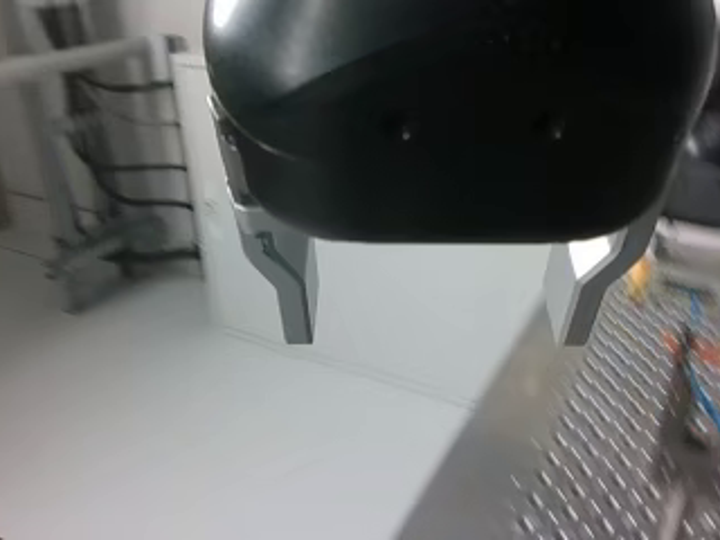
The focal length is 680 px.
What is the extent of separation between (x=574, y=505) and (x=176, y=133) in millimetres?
1698

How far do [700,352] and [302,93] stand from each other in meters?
0.22

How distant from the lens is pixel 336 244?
1523 millimetres

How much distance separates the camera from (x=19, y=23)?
1845mm

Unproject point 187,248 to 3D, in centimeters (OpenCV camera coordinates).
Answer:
(-50.6, -6.3, 203.5)

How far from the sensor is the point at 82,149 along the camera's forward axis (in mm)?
1911

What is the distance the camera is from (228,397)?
1.59m

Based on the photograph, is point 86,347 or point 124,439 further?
point 86,347

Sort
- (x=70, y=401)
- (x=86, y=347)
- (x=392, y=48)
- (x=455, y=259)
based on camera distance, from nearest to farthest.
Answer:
(x=392, y=48)
(x=455, y=259)
(x=70, y=401)
(x=86, y=347)

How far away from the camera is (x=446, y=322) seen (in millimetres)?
1464

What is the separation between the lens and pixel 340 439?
57.31 inches

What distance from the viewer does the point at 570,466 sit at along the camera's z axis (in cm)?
42.5

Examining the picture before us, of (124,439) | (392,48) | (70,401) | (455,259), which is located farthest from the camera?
(70,401)

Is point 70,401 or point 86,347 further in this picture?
point 86,347

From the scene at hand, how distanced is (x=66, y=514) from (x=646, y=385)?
1.17m

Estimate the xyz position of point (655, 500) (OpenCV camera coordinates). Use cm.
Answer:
(17.5, 13.7, 39.9)

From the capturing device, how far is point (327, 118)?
0.08 metres

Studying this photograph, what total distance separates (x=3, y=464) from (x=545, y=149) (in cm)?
158.1

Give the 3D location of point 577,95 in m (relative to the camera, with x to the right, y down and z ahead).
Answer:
(0.025, -0.020, 0.079)

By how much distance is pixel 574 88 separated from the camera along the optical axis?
0.257ft

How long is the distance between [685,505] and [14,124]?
2.34 m

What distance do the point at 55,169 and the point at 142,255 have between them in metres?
0.35

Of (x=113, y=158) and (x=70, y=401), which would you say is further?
(x=113, y=158)
